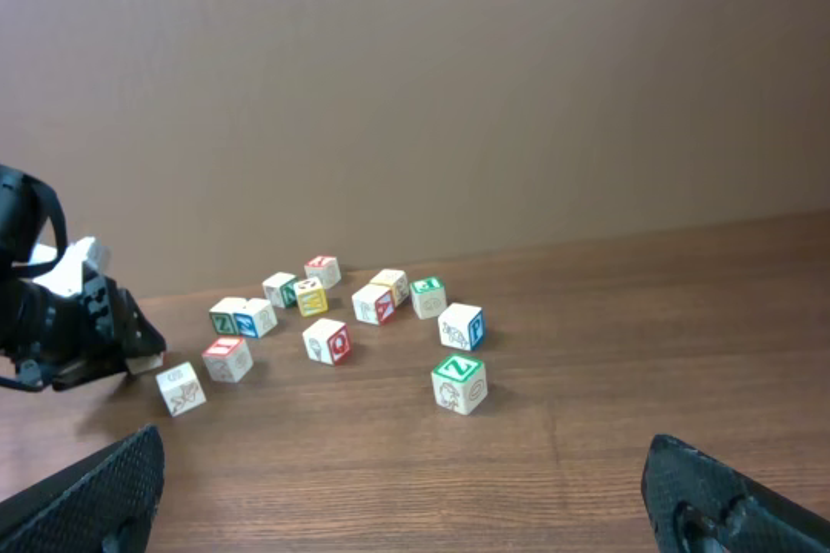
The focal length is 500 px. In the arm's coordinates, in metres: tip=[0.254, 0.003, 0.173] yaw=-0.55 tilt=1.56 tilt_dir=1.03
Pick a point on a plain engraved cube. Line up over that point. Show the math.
Plain engraved cube: at (458, 374)
Going straight down, the gripper lands: below the image
Error right in the image ≈ 0.015 m
Error up in the image ≈ 0.233 m
Image right, in the arm's axes = (cos(yaw), sin(yaw)) = (cos(-0.55), sin(-0.55)) = (0.853, -0.523)
Image up, in the arm's axes = (-sin(yaw), cos(yaw)) = (0.523, 0.853)
Move = error right × image right + error up × image up = 0.015 × (0.853, -0.523) + 0.233 × (0.523, 0.853) = (0.135, 0.191) m
New position = tip + move = (0.254, 0.003) + (0.135, 0.191) = (0.389, 0.194) m
Distance to move = √(0.135² + 0.191²) = 0.234 m
Lined up to begin with (within 0.02 m)? 0.234 ≥ 0.02, so no
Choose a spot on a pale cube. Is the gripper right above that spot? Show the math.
Pale cube: at (325, 337)
Going straight down, the gripper lands: below the image
Error right in the image ≈ -0.100 m
Error up in the image ≈ 0.315 m
Image right, in the arm's axes = (cos(yaw), sin(yaw)) = (cos(-0.55), sin(-0.55)) = (0.853, -0.523)
Image up, in the arm's axes = (-sin(yaw), cos(yaw)) = (0.523, 0.853)
Move = error right × image right + error up × image up = -0.100 × (0.853, -0.523) + 0.315 × (0.523, 0.853) = (0.079, 0.321) m
New position = tip + move = (0.254, 0.003) + (0.079, 0.321) = (0.333, 0.324) m
Distance to move = √(0.079² + 0.321²) = 0.331 m
Lined up (within 0.02 m)? 0.331 ≥ 0.02, so no
